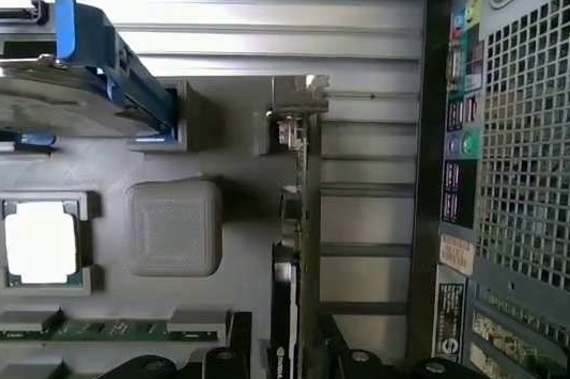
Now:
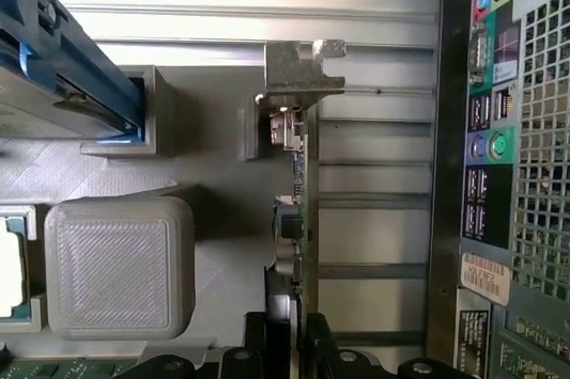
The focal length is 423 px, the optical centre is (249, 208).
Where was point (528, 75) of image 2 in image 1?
[489, 86]
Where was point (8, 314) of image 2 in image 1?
[64, 280]
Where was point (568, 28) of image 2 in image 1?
[514, 51]
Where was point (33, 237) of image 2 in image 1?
[85, 218]
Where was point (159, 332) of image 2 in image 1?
[198, 269]
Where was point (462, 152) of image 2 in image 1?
[442, 148]
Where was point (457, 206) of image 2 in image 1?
[437, 194]
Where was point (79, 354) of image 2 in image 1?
[120, 316]
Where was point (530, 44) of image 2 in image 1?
[490, 61]
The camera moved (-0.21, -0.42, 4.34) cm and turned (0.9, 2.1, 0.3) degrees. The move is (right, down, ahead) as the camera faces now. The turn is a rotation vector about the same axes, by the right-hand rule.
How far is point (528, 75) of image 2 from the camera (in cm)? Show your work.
Same point in image 1: (489, 86)
Lens distortion: small
Corrected for the turn = (489, 86) rotated by (-0.9, -2.1, -0.3) degrees = (467, 94)
Shift in x = 467 - 528 = -61 px
Pixels from centre = 467 - 249 = 218 px
Depth = (focal length · move right - pixels from centre · move ahead) / shift = (423 · (-0.21) - 218 · 4.34) / (-61) = (-88.83 - 946.12) / (-61) = -1034.95 / (-61) = 17.0 cm
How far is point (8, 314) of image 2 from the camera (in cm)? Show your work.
Same point in image 1: (64, 280)
Lens distortion: small
Corrected for the turn = (64, 280) rotated by (-0.9, -2.1, -0.3) degrees = (45, 289)
Shift in x = 45 - 8 = 37 px
Pixels from centre = 45 - 249 = -204 px
Depth = (focal length · move right - pixels from centre · move ahead) / shift = (423 · (-0.21) - (-204) · 4.34) / 37 = (-88.83 - (-885.36)) / 37 = 796.53 / 37 = 21.5 cm
